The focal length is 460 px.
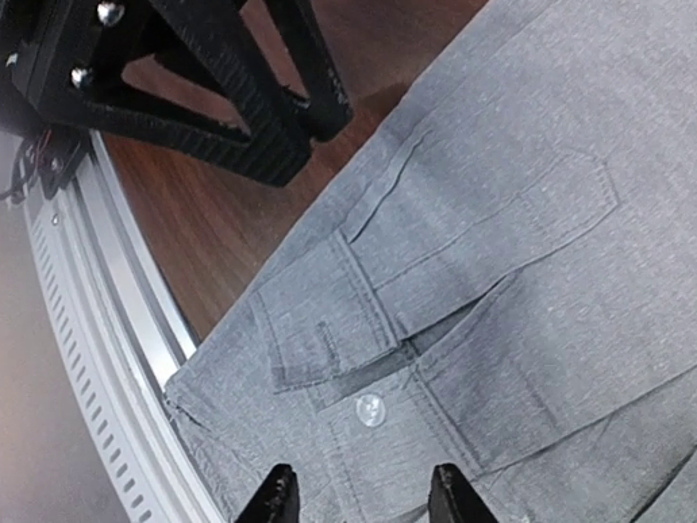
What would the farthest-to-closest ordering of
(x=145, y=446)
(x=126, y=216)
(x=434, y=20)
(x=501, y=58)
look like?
1. (x=126, y=216)
2. (x=145, y=446)
3. (x=434, y=20)
4. (x=501, y=58)

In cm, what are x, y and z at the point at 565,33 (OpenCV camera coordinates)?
(8.6, -9.0, 15.3)

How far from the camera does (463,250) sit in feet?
0.54

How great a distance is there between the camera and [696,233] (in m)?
0.12

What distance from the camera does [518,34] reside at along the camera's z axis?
6.32 inches

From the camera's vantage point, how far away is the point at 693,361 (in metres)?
0.12

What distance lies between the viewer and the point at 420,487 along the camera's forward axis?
145 mm

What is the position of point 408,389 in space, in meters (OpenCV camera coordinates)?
(0.021, 0.046, 0.158)

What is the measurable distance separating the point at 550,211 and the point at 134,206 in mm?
248

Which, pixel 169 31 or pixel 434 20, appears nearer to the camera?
pixel 169 31

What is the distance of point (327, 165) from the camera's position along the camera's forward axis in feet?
0.69

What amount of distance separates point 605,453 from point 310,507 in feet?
0.40

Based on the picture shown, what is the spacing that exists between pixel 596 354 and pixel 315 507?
13.0 cm

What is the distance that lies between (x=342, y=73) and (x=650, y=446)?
208mm

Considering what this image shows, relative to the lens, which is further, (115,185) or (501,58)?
(115,185)

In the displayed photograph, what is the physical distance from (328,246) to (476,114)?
0.263 feet

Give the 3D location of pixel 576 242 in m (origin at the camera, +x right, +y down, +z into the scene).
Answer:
(0.079, -0.006, 0.145)

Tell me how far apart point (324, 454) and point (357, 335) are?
52mm

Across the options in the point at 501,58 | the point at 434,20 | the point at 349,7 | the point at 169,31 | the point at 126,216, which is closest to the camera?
the point at 169,31

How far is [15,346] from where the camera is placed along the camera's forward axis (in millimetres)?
345

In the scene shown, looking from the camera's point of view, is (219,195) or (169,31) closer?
(169,31)

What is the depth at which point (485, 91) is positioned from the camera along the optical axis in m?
0.17

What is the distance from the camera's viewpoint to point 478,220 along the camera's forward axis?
164 millimetres
